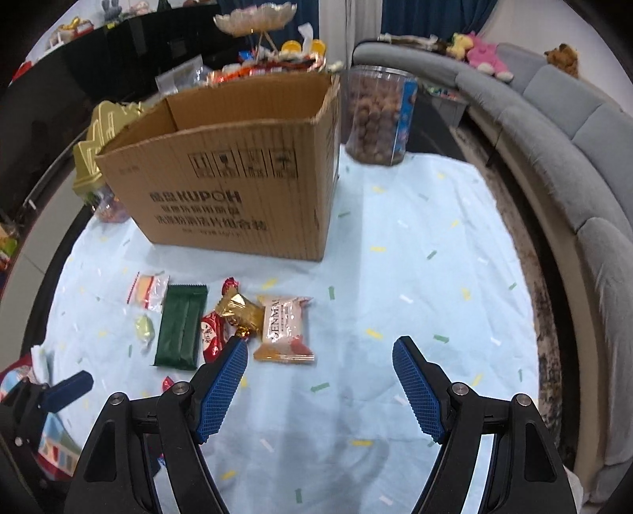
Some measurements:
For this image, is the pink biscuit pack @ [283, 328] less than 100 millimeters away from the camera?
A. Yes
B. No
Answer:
B
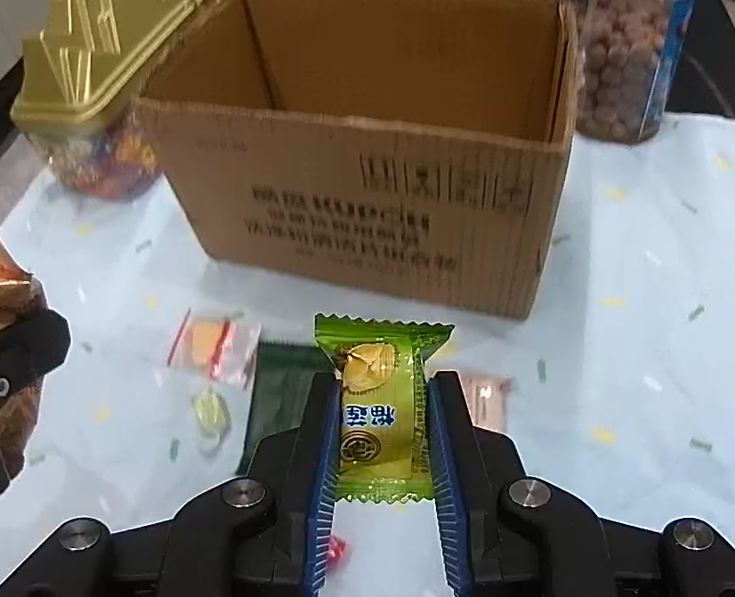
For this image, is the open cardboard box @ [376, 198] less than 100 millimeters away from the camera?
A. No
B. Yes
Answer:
A
